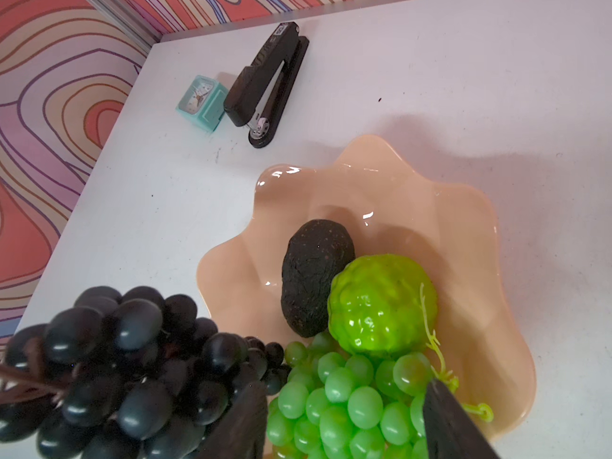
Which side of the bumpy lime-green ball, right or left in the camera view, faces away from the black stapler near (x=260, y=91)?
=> Right
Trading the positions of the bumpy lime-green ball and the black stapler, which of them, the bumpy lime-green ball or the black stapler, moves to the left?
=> The bumpy lime-green ball
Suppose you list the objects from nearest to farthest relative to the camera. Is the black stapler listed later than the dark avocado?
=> Yes
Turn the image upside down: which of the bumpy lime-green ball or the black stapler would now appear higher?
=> The bumpy lime-green ball
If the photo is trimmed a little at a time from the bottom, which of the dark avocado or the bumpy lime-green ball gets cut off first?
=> The bumpy lime-green ball
